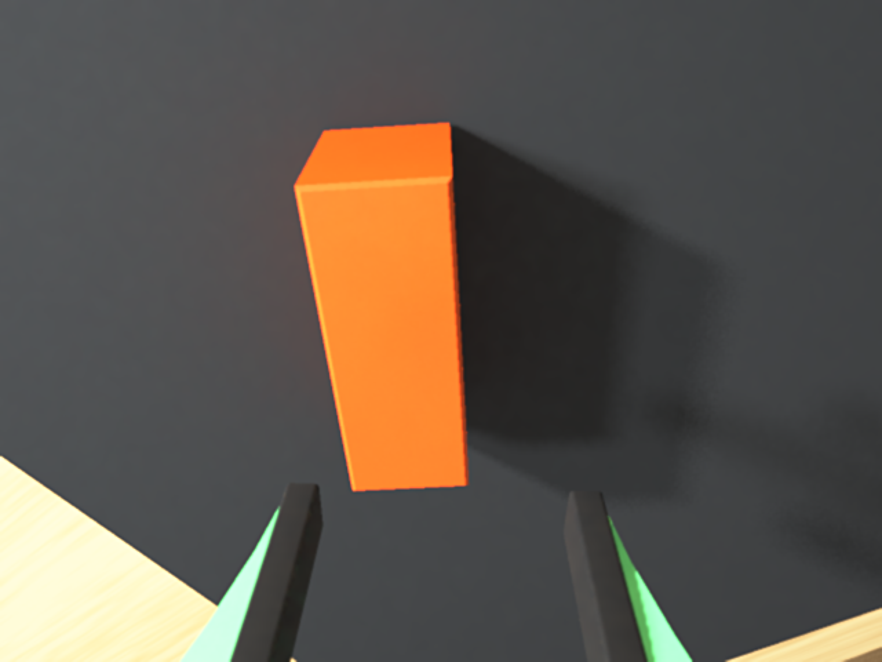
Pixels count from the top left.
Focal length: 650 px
The distance from the fingertips to the block is 38 mm.
Point (820, 323) lies roughly 114 mm from the fingertips.
For alignment with point (647, 327), the direction of travel is right.
